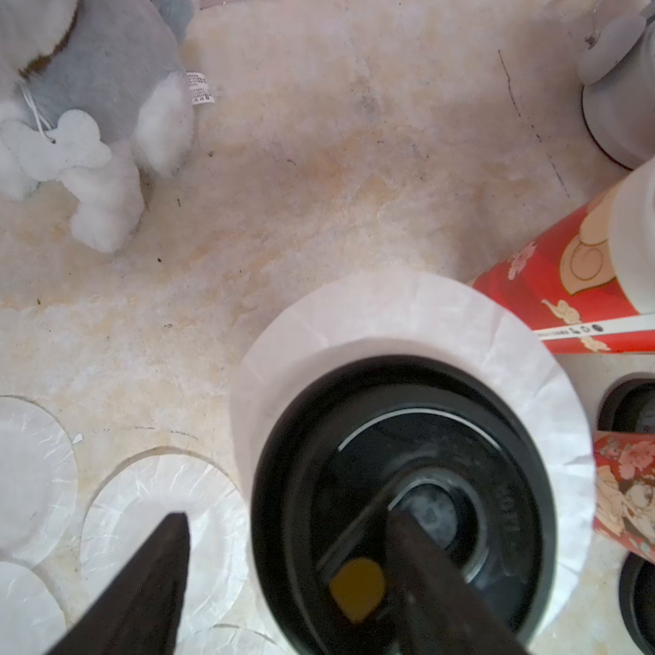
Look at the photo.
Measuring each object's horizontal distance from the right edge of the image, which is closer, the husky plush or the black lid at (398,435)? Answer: the black lid
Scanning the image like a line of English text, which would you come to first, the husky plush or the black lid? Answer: the husky plush
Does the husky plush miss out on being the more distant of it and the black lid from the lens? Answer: no
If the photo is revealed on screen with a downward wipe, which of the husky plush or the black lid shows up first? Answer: the husky plush
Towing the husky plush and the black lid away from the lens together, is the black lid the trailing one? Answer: yes
